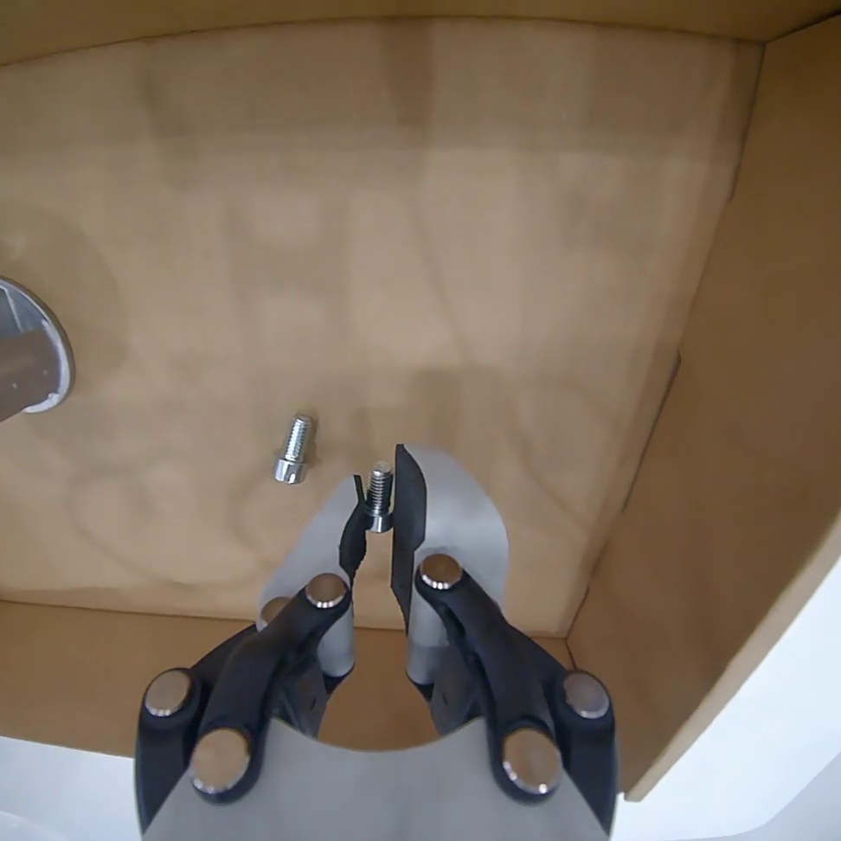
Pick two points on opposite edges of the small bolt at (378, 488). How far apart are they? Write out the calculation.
Real size ≈ 2.1 cm
Edges: (377, 533), (380, 462)
Apparent size = √((380 − 377)² + (533 − 462)²) = 71 px
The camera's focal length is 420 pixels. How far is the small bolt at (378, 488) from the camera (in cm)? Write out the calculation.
Depth = focal length × real size / apparent size = 420 × 2.1 / 71 = 12.4 cm
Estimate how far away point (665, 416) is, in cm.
13.7
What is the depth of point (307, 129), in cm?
10.4
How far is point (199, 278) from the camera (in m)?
0.124
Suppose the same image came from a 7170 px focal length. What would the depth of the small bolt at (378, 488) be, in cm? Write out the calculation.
Depth = focal length × real size / apparent size = 7170 × 2.1 / 71 = 212.1 cm
